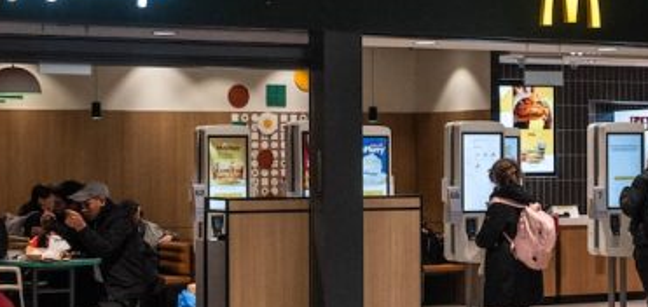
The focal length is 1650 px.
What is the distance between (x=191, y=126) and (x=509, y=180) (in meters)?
5.98

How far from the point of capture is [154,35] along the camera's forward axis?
391 inches

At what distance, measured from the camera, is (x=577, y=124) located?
1882 cm

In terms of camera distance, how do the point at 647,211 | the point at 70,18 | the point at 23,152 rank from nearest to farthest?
the point at 70,18
the point at 647,211
the point at 23,152

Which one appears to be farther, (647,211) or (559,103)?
(559,103)

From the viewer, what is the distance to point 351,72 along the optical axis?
1029 centimetres

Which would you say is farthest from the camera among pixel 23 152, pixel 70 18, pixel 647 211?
pixel 23 152

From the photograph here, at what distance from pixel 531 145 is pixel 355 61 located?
27.4 ft

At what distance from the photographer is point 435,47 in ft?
57.3

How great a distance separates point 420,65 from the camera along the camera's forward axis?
18249 millimetres

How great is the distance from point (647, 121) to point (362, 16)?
9.90m

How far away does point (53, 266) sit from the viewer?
10627 mm

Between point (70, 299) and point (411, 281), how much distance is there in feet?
7.24

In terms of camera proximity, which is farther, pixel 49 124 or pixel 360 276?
pixel 49 124

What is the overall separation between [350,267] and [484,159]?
389cm

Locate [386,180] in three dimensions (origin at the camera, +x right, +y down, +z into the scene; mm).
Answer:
(459, 197, 12060)

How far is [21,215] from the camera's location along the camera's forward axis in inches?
581

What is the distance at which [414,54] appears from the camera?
1823cm

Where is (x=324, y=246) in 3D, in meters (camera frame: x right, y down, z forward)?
(0.00, 0.57, 10.21)

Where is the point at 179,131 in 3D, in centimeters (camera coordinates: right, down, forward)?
(-151, -23, 1729)

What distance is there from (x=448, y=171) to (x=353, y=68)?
147 inches

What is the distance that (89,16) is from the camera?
9.48m

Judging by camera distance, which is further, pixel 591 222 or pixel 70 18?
pixel 591 222
